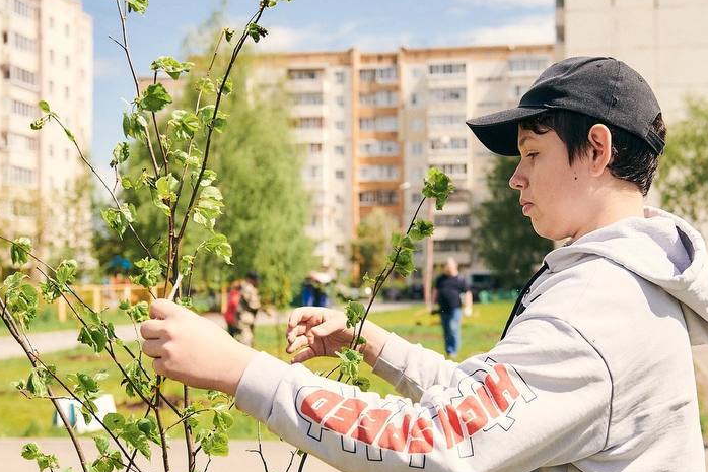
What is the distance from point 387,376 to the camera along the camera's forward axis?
248cm

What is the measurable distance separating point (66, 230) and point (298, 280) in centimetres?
1246

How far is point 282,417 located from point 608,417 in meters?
0.59

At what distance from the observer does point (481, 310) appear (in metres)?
55.5

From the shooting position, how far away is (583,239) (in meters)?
2.00

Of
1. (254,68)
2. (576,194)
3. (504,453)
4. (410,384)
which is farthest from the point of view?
(254,68)

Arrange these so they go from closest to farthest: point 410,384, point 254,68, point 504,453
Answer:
point 504,453
point 410,384
point 254,68

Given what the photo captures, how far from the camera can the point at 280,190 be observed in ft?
119

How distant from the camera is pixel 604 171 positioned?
6.77 ft

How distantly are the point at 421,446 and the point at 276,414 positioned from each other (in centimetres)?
26

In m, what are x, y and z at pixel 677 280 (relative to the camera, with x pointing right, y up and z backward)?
(0.62, -0.09, -1.95)

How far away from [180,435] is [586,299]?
9329mm

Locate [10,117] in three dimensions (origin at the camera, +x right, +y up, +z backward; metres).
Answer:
(-26.33, 9.04, -80.80)

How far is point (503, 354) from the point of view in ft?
5.96

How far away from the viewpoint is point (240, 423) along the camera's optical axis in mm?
11605

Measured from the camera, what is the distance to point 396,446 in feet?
5.70

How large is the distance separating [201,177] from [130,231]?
1.25 ft

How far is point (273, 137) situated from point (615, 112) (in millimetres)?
36060

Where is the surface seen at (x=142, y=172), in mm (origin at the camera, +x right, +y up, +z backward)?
(-492, 147, -2432)

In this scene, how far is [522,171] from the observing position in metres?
2.15

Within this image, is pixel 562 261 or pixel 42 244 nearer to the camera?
pixel 562 261

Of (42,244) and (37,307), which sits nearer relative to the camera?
(37,307)

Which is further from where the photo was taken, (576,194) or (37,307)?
(37,307)
